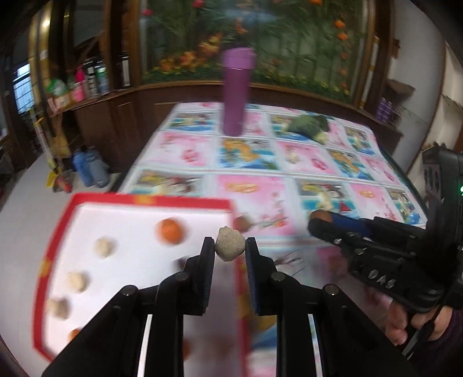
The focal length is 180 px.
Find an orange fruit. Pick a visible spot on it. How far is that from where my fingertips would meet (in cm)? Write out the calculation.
Where the fingertips would meet: at (229, 242), depth ≈ 13.1 cm
Orange fruit: at (170, 231), depth ≈ 19.6 cm
Forward = object depth − fingertip depth = 19.6 − 13.1 = 6.5 cm
Right of the fingertips ≈ -6.8 cm
Down from the fingertips ≈ 0.6 cm
Total distance = √(forward² + right² + down²) = √(6.5² + (-6.8)² + 0.6²) = 9.4 cm
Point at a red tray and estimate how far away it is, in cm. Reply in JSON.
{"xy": [150, 200], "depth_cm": 23.4}
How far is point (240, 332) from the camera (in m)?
0.13
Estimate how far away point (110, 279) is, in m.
0.16
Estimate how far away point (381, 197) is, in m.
0.32
